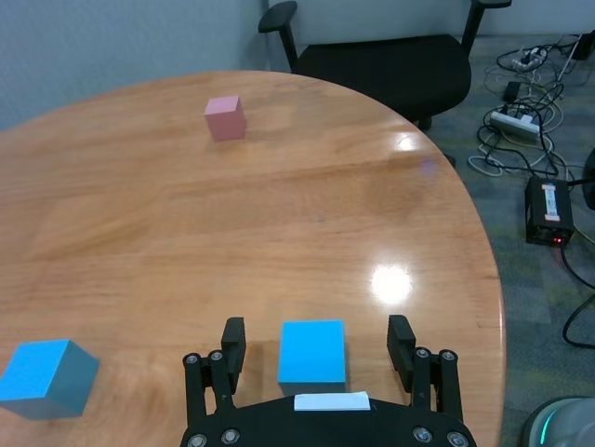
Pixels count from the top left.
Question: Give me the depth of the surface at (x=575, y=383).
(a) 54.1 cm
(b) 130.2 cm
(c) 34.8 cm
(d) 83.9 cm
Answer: d

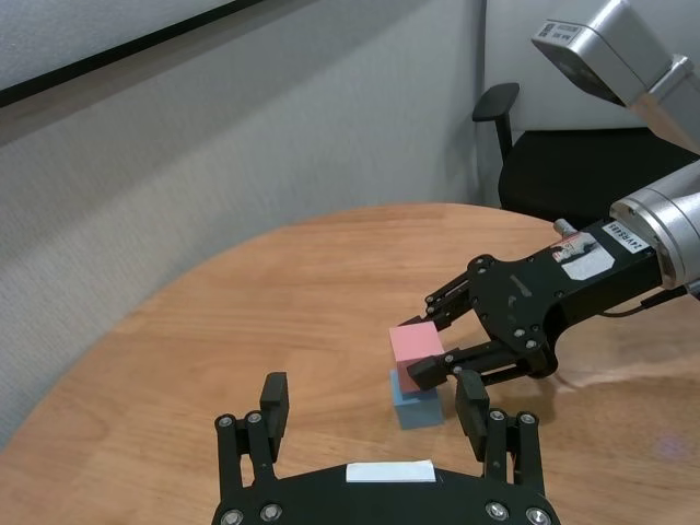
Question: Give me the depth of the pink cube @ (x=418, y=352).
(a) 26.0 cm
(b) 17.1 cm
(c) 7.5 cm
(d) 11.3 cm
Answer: a

